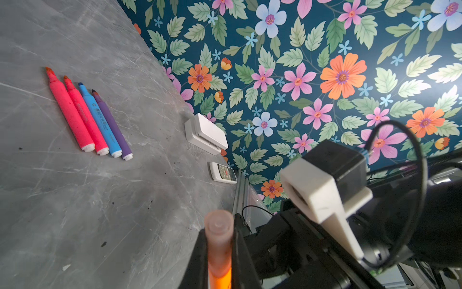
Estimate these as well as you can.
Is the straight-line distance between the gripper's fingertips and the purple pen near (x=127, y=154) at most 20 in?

yes

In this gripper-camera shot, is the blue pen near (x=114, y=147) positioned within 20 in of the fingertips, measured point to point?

yes

